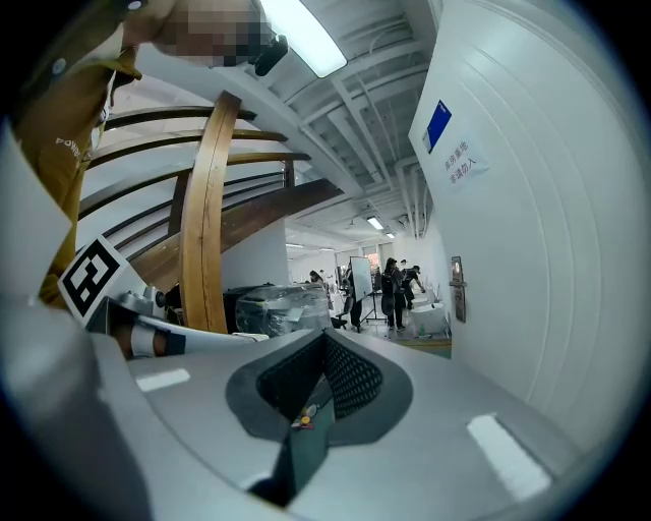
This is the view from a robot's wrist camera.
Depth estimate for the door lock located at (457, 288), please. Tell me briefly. Maybe 0.645 m.
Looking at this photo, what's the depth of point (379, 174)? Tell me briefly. Roughly 1.781 m from the viewpoint.
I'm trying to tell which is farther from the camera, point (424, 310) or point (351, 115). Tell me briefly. Probably point (424, 310).
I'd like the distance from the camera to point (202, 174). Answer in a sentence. It's about 0.545 m away.
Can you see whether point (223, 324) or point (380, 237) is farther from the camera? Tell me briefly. Point (380, 237), I'd say.
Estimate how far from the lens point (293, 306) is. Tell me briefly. 1.036 m, roughly.
